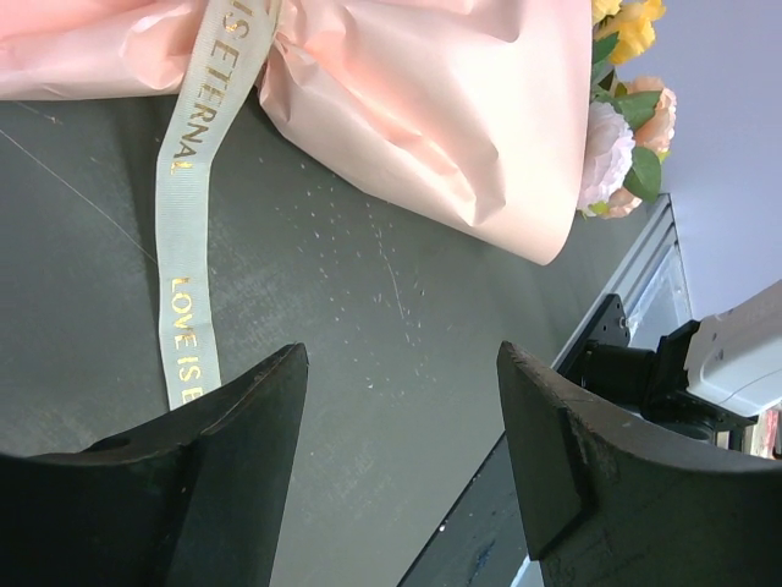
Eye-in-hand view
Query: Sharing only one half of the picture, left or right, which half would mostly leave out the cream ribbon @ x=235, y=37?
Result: Right
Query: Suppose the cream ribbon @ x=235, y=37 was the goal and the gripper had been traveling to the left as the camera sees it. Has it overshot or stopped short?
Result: Stopped short
